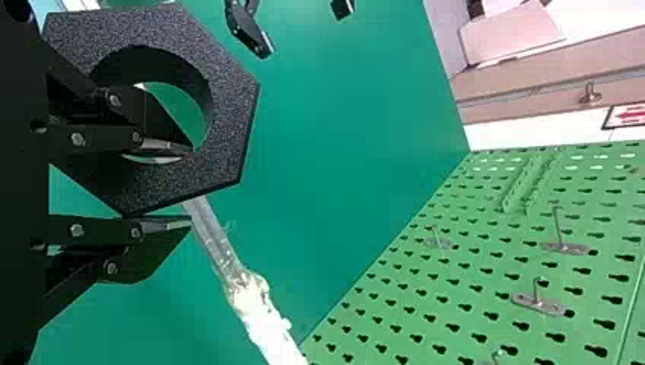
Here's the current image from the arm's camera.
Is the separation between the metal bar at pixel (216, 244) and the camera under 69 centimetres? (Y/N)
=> Y
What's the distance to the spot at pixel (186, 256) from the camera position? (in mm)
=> Depth: 587 millimetres.
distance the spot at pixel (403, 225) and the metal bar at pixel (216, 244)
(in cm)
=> They're about 70.9 centimetres apart.
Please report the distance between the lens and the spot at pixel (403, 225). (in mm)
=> The spot at pixel (403, 225) sits about 932 millimetres away.
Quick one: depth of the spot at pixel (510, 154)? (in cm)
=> Roughly 101.2 centimetres from the viewpoint.
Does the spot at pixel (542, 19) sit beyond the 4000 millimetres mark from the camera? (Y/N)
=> N
